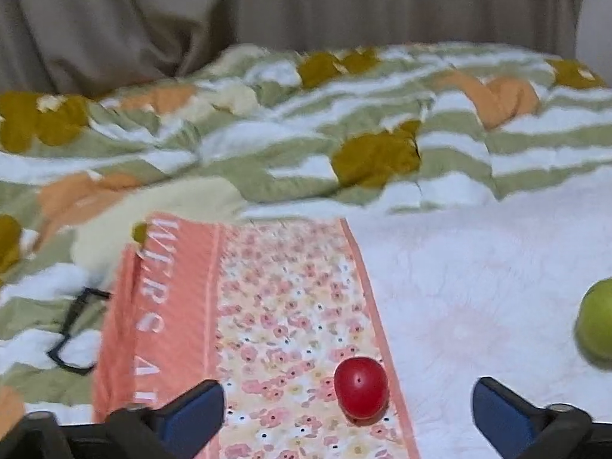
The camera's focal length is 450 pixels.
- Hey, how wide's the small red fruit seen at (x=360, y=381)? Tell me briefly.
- 2.8 centimetres wide.
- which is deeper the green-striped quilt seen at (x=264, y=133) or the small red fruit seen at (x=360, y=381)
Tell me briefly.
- the green-striped quilt
